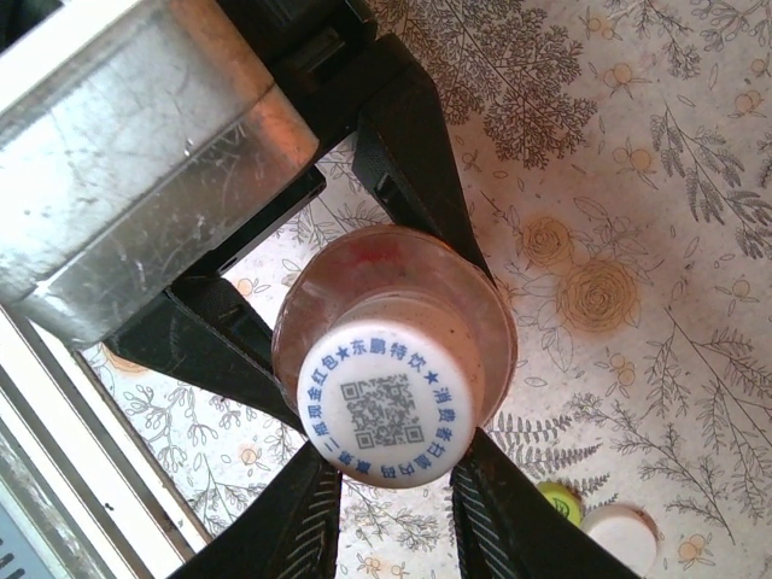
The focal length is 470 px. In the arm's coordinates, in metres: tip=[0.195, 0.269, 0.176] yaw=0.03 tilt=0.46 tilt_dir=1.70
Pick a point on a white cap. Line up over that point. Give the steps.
White cap: at (390, 382)
Where the gripper would land: (397, 451)
Gap right in the image: about 0.001 m
Gap up in the image: about 0.018 m
Image right, in the arm's axes = (cos(yaw), sin(yaw)) = (cos(0.03), sin(0.03)) = (1.000, 0.030)
Image up, in the arm's axes = (-sin(yaw), cos(yaw)) = (-0.030, 1.000)
Move = gap right * image right + gap up * image up = 0.001 * (1.000, 0.030) + 0.018 * (-0.030, 1.000) = (0.000, 0.018) m
Goal = tip + move = (0.195, 0.269) + (0.000, 0.018) = (0.195, 0.287) m
Distance to move = sqrt(0.000^2 + 0.018^2) = 0.018 m
Already lined up (within 0.02 m)? 0.018 < 0.02, so yes
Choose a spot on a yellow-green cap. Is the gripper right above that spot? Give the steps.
Yellow-green cap: at (561, 495)
Where the gripper would land: (397, 451)
Gap right in the image: about 0.084 m
Gap up in the image: about -0.084 m
Image right, in the arm's axes = (cos(yaw), sin(yaw)) = (cos(0.03), sin(0.03)) = (1.000, 0.030)
Image up, in the arm's axes = (-sin(yaw), cos(yaw)) = (-0.030, 1.000)
Move = gap right * image right + gap up * image up = 0.084 * (1.000, 0.030) + (-0.084) * (-0.030, 1.000) = (0.087, -0.081) m
Goal = tip + move = (0.195, 0.269) + (0.087, -0.081) = (0.282, 0.188) m
Distance to move = sqrt(0.087^2 + (-0.081)^2) = 0.119 m
Lined up (within 0.02 m)? 0.119 >= 0.02, so no
